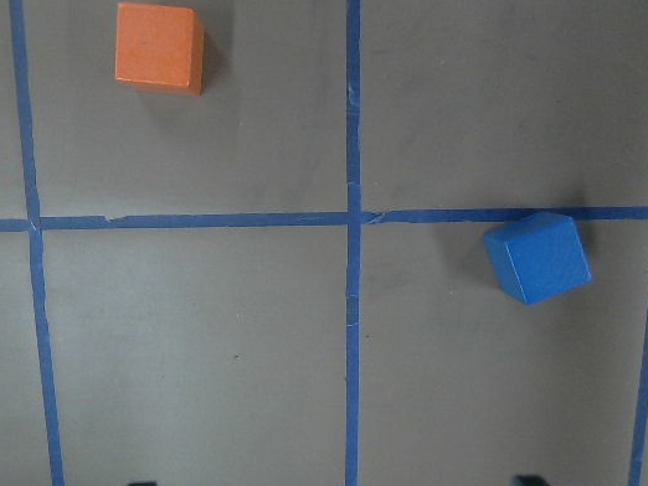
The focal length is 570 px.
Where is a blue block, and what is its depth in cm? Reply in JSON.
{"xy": [538, 258], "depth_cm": 39.4}
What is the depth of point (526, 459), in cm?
47.6
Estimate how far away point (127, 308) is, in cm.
45.2
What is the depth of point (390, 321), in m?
0.454
